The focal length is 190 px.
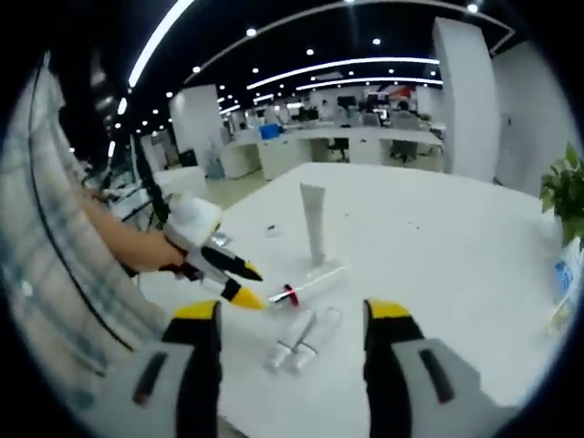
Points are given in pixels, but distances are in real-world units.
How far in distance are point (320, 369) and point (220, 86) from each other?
6.066 m

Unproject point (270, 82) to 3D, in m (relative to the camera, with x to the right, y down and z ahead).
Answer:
(-0.669, -4.136, 4.765)

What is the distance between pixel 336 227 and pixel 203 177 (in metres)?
1.982

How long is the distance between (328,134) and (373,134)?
67.7 centimetres

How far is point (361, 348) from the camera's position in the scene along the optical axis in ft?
0.766

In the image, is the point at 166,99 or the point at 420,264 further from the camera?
the point at 166,99

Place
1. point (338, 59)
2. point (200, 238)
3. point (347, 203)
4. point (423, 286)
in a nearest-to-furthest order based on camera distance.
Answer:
point (200, 238) → point (423, 286) → point (347, 203) → point (338, 59)

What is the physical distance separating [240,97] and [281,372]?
634.5 cm

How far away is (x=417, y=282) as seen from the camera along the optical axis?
311 mm

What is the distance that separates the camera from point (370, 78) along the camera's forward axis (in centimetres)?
415.4

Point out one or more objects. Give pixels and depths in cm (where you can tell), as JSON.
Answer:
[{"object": "clear bottle", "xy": [309, 283]}, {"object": "tube", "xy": [315, 222], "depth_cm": 36.7}]

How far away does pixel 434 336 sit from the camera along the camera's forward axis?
7.99 inches

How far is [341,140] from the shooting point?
307.3 cm

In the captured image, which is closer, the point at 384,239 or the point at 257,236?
the point at 384,239

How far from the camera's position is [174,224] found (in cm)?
22.0

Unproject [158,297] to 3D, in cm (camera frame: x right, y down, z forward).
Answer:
(-35.3, 21.2, 37.8)

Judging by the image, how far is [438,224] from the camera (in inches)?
17.41

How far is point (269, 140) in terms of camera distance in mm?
2834
